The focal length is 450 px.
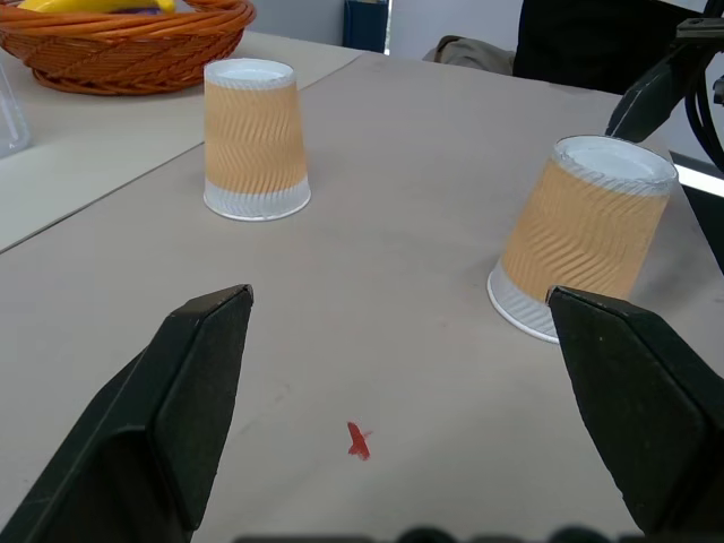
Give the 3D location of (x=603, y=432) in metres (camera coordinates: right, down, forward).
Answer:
(0.043, 0.029, 0.080)

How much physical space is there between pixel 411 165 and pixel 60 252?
0.26 meters

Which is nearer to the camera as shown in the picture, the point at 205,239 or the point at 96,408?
the point at 96,408

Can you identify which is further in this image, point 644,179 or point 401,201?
point 401,201

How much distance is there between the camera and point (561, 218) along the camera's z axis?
7.94 inches

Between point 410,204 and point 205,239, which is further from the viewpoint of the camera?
point 410,204

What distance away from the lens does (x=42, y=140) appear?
36.0cm

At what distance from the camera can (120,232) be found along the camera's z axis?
0.889 feet

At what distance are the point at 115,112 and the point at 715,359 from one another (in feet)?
1.61

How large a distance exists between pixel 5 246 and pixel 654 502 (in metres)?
0.32

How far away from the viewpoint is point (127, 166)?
33.8 centimetres

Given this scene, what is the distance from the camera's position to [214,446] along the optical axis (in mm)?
77

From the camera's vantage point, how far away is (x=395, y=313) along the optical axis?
0.23m

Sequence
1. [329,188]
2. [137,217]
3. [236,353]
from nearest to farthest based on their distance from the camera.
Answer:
[236,353] → [137,217] → [329,188]

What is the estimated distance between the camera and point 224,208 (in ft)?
0.95

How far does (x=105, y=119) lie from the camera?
0.40 m

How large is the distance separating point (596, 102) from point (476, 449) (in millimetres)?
543

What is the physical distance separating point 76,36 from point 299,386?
1.248ft

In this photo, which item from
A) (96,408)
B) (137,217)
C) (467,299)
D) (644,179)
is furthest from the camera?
(137,217)

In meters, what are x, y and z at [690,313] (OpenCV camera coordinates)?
(0.181, 0.022, 0.242)

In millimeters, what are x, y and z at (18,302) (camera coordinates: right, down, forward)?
(-170, 15, 218)

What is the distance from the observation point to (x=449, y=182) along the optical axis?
0.35m
